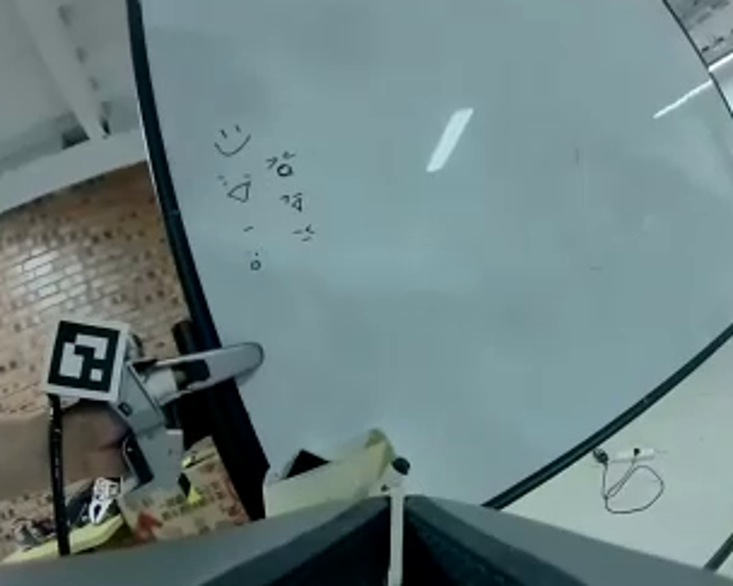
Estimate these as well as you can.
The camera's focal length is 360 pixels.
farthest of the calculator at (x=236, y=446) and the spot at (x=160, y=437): calculator not visible
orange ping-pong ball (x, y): not found
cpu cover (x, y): not found
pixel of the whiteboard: (x=481, y=249)
